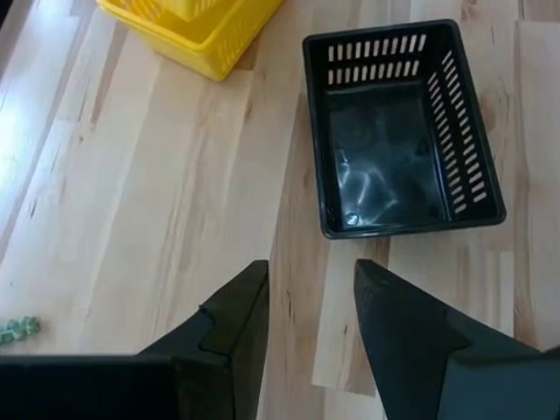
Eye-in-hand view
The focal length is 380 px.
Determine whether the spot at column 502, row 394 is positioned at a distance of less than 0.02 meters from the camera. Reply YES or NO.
NO
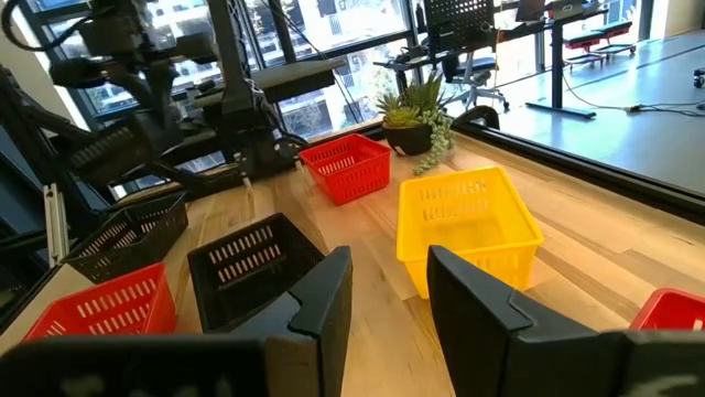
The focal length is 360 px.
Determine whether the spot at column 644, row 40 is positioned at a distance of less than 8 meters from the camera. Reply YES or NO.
YES
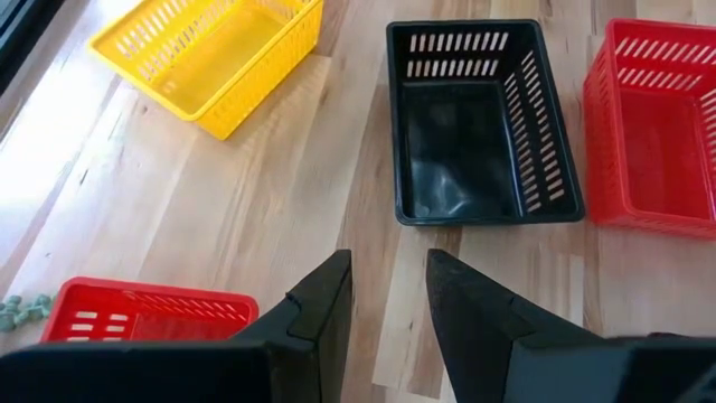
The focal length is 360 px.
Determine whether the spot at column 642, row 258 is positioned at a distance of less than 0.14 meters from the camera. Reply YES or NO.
NO
